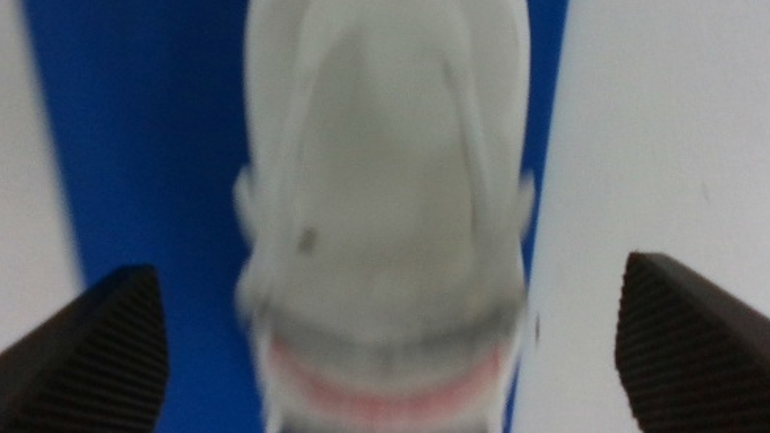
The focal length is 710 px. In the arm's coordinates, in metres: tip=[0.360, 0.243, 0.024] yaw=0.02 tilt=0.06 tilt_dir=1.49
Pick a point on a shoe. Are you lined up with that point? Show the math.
Shoe: pixel (383, 191)
Spot straight below the gripper: (391, 284)
Offset right in the image: about -0.002 m
Offset up in the image: about 0.018 m
Image right, in the arm's axes = (cos(yaw), sin(yaw)) = (cos(0.02), sin(0.02)) = (1.000, 0.020)
Image up, in the arm's axes = (-sin(yaw), cos(yaw)) = (-0.020, 1.000)
Move = offset right * image right + offset up * image up = -0.002 * (1.000, 0.020) + 0.018 * (-0.020, 1.000) = (-0.002, 0.018) m
Target = tip + move = (0.360, 0.243) + (-0.002, 0.018) = (0.358, 0.261) m
Distance to move = sqrt((-0.002)^2 + 0.018^2) = 0.018 m
Lined up (within 0.02 m)? 0.018 < 0.02, so yes
